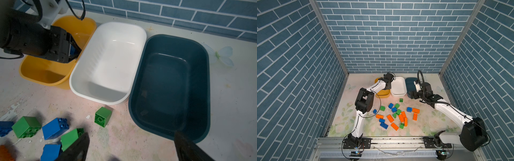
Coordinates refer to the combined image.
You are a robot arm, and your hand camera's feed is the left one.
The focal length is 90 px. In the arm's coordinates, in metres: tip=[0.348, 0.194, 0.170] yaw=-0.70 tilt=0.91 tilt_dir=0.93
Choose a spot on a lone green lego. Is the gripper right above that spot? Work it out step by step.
Lone green lego: pixel (102, 116)
Where the gripper would land: (133, 131)
Error right in the image ~ -0.076 m
Error up in the image ~ 0.033 m
Image right, in the arm's axes = (cos(yaw), sin(yaw)) = (cos(-0.70), sin(-0.70)) = (0.765, -0.644)
Image up, in the arm's axes = (-sin(yaw), cos(yaw)) = (0.644, 0.765)
Move = error right * image right + error up * image up = -0.076 * (0.765, -0.644) + 0.033 * (0.644, 0.765) = (-0.037, 0.074) m
Goal = tip + move = (0.348, 0.194) + (-0.037, 0.074) = (0.311, 0.268) m
Length of the move = sqrt((-0.037)**2 + 0.074**2) = 0.083 m
Lined up (within 0.02 m)? 0.083 >= 0.02, so no
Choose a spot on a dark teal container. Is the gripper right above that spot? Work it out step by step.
Dark teal container: pixel (167, 83)
Where the gripper would land: (133, 131)
Error right in the image ~ 0.102 m
Error up in the image ~ 0.123 m
Image right, in the arm's axes = (cos(yaw), sin(yaw)) = (cos(-0.70), sin(-0.70)) = (0.765, -0.644)
Image up, in the arm's axes = (-sin(yaw), cos(yaw)) = (0.644, 0.765)
Move = error right * image right + error up * image up = 0.102 * (0.765, -0.644) + 0.123 * (0.644, 0.765) = (0.157, 0.028) m
Goal = tip + move = (0.348, 0.194) + (0.157, 0.028) = (0.505, 0.222) m
Length of the move = sqrt(0.157**2 + 0.028**2) = 0.159 m
Lined up (within 0.02 m)? 0.159 >= 0.02, so no
